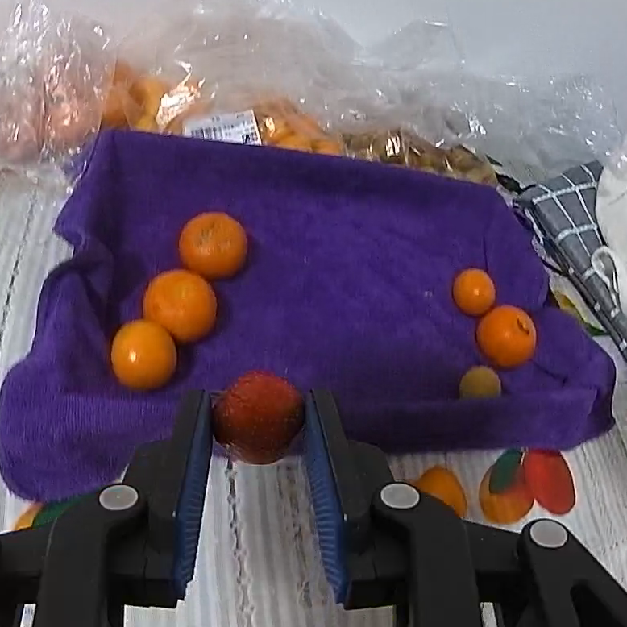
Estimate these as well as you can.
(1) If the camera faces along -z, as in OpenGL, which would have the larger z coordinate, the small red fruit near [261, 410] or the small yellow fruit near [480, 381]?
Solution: The small red fruit
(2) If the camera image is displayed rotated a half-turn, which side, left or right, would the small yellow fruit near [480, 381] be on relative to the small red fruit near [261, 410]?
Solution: Left
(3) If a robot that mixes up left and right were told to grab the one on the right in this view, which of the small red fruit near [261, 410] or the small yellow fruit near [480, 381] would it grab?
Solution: The small red fruit
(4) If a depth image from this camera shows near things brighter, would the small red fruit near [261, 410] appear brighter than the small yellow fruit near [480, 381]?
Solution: Yes
